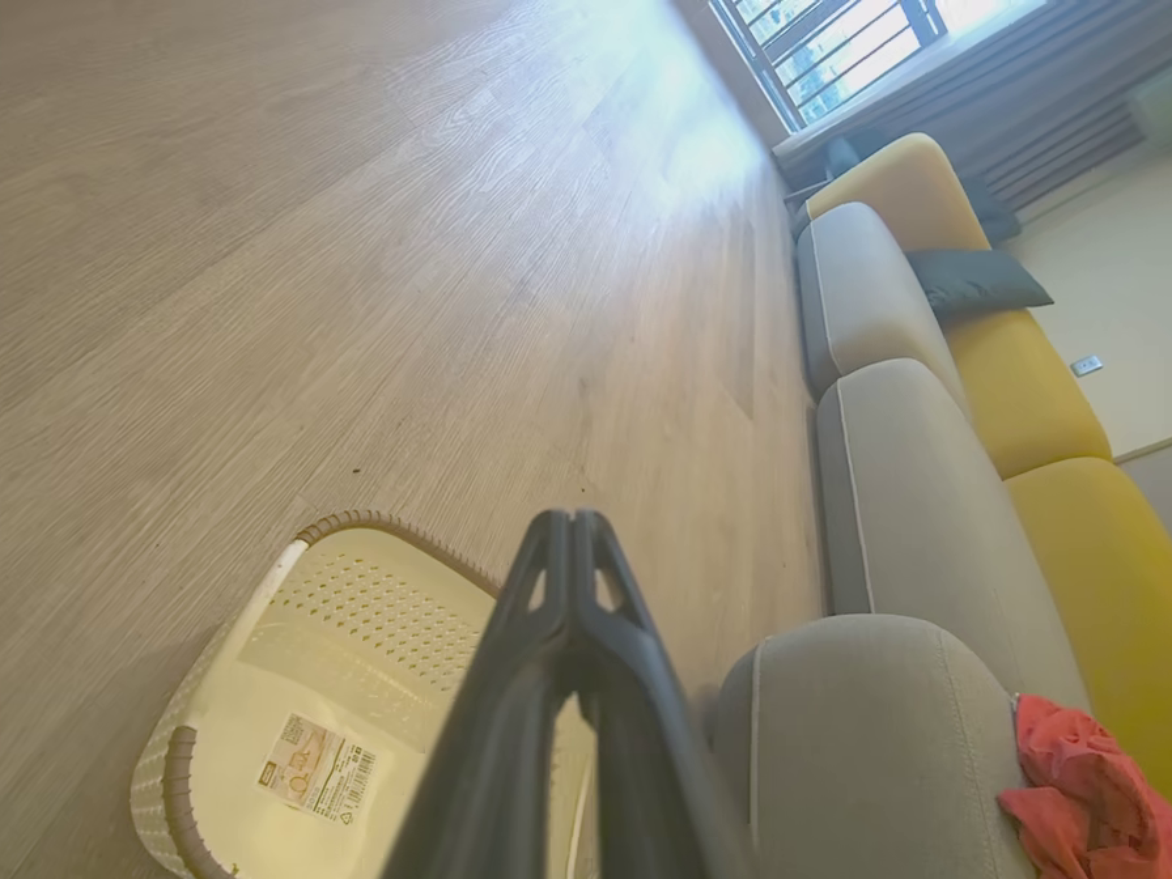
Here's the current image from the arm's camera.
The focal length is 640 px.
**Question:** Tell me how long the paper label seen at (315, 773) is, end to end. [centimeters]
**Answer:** 8.0 centimeters.

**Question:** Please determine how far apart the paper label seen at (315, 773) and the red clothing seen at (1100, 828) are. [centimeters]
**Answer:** 66.8 centimeters.

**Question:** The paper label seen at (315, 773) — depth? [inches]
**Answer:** 18.6 inches.

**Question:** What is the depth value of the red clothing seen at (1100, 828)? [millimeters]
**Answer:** 540 millimeters.

